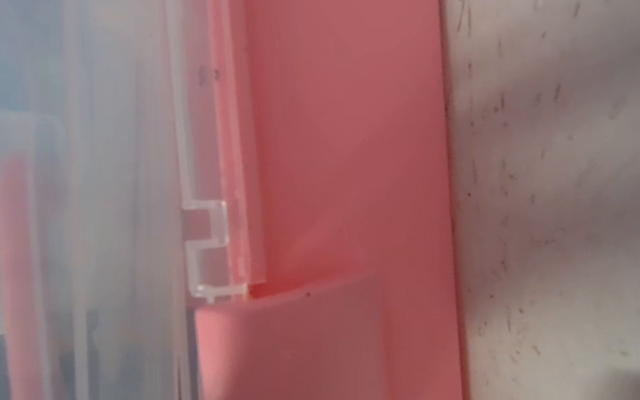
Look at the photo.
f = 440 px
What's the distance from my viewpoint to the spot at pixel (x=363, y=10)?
approximately 12.6 cm
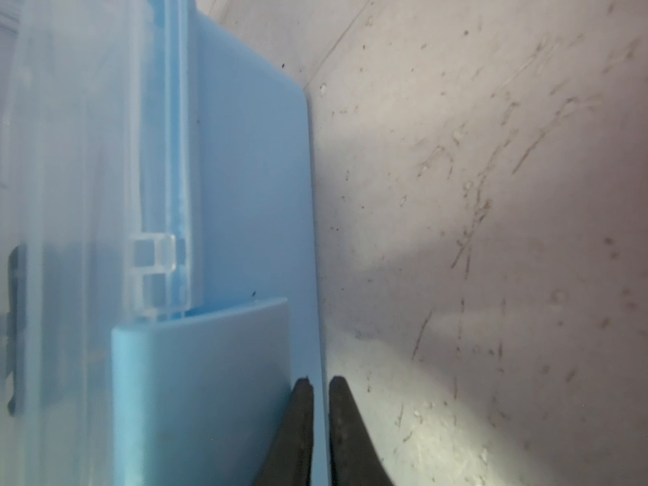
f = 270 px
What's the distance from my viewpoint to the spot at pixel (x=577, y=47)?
approximately 8.3 cm
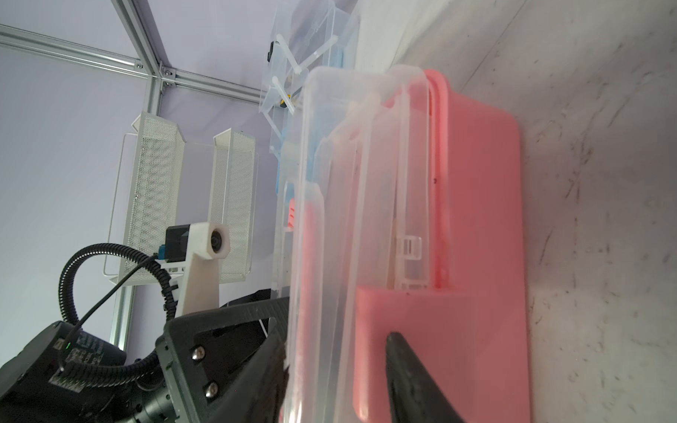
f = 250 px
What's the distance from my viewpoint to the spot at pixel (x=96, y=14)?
approximately 48.8 cm
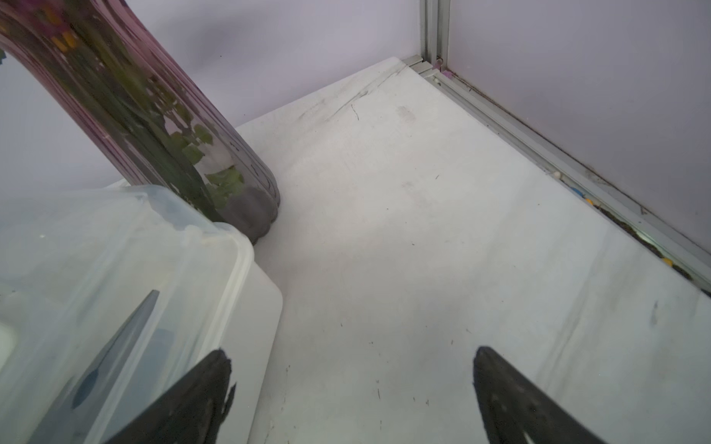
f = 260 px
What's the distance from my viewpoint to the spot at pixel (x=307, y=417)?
approximately 16.8 cm
